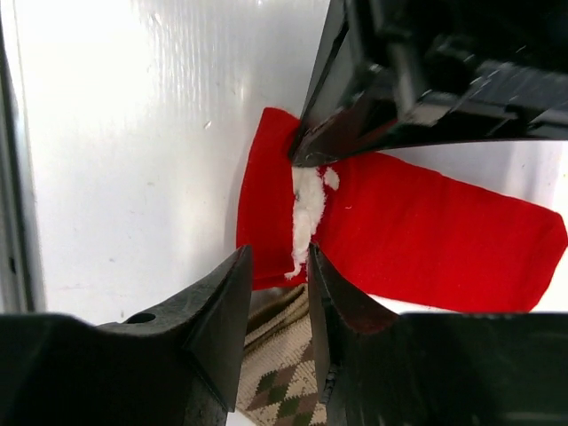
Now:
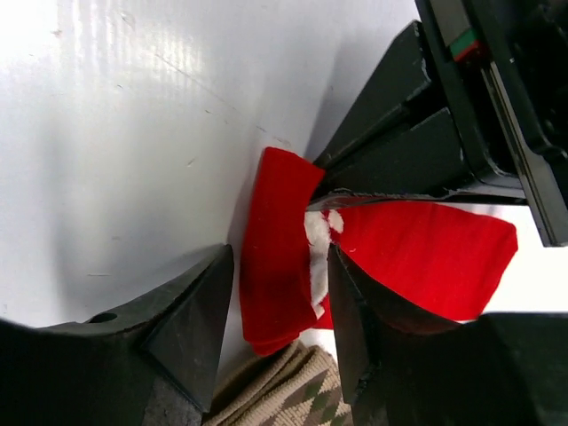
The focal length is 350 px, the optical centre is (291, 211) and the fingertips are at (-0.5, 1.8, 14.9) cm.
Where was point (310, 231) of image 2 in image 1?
[303, 185]
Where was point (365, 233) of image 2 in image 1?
[362, 193]
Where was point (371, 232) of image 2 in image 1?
[369, 192]
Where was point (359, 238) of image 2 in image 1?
[356, 197]
